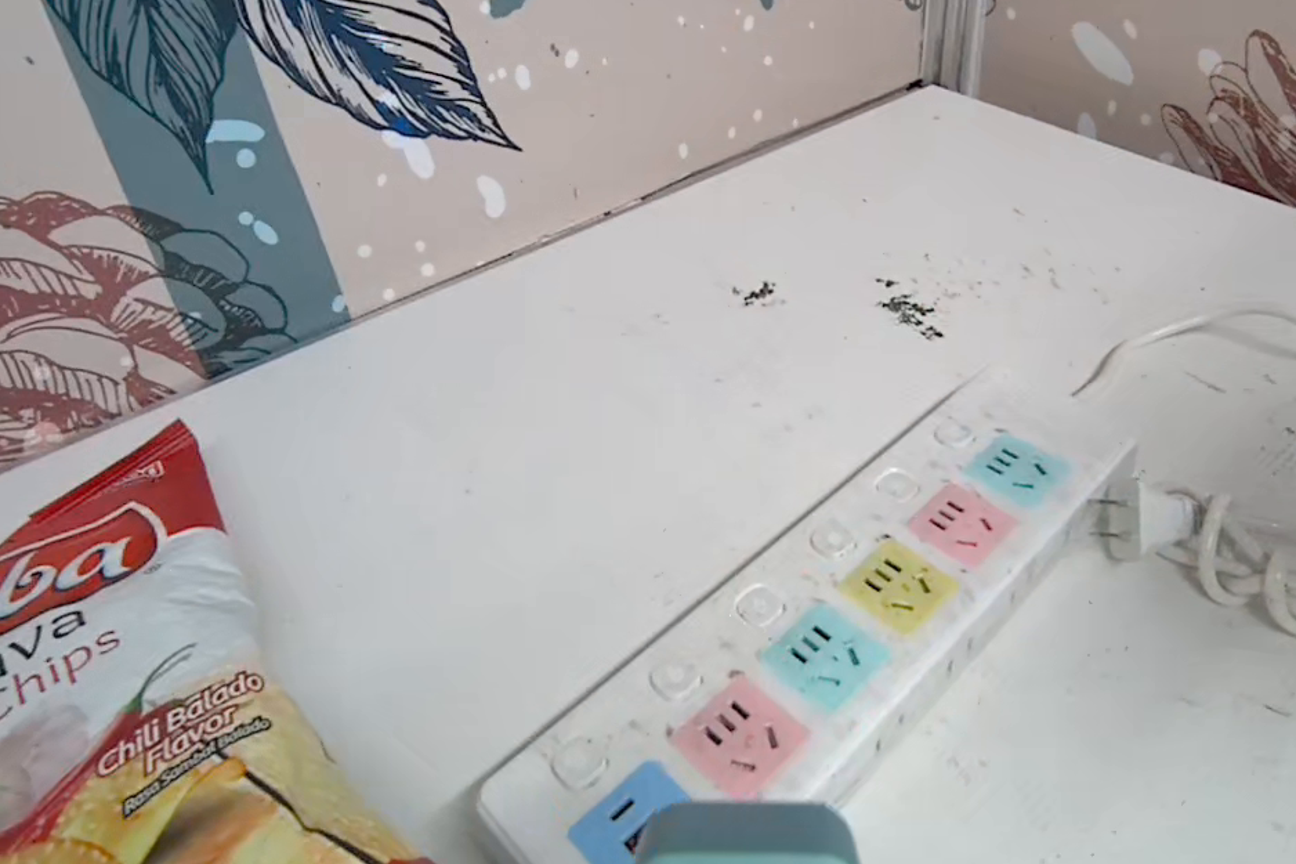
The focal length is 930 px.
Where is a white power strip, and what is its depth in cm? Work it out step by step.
Pixel: (768, 696)
Opposite edges: (730, 578), (877, 757)
Size in the image = √((877 - 730)² + (757 - 578)²) = 232 px
Real size ≈ 8.1 cm
Distance from the camera = focal length · real size / size in the image = 930 · 8.1 / 232 = 32.5 cm
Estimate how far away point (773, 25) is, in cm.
73.8
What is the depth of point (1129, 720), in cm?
33.8
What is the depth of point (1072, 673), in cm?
35.4
